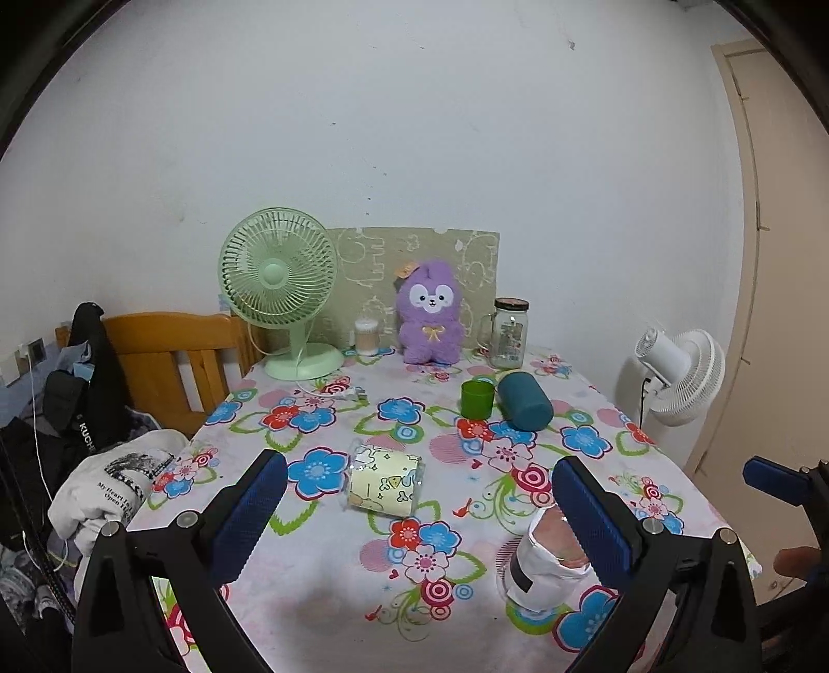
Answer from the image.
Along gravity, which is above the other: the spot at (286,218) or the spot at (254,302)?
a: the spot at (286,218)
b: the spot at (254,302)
a

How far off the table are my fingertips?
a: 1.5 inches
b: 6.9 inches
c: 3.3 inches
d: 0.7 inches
b

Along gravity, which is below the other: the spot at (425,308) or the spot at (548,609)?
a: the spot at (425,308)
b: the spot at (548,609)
b

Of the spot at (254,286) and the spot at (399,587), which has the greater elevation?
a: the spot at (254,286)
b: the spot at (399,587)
a

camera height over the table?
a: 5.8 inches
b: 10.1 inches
b

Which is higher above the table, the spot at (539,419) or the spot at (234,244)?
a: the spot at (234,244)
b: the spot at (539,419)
a

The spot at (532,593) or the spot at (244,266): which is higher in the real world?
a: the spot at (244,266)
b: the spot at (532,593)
a

